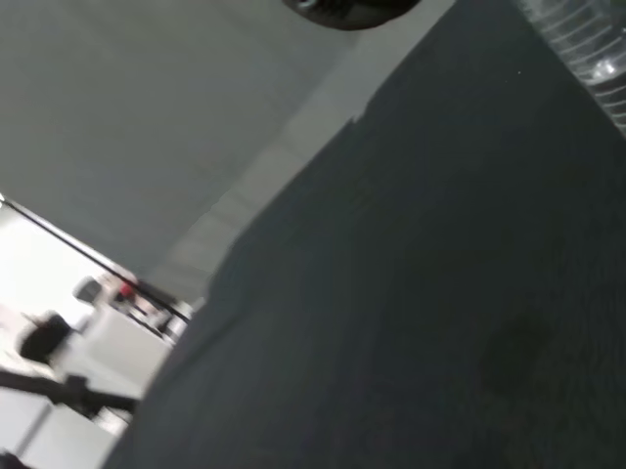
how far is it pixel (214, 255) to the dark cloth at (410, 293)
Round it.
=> I get 199 centimeters.
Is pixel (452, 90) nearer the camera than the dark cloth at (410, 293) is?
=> no
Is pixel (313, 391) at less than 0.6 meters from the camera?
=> yes
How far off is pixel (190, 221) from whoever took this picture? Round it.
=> It's roughly 214 centimeters from the lens.
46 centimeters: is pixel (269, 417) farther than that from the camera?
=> no
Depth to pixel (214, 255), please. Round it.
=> About 225 centimeters from the camera.
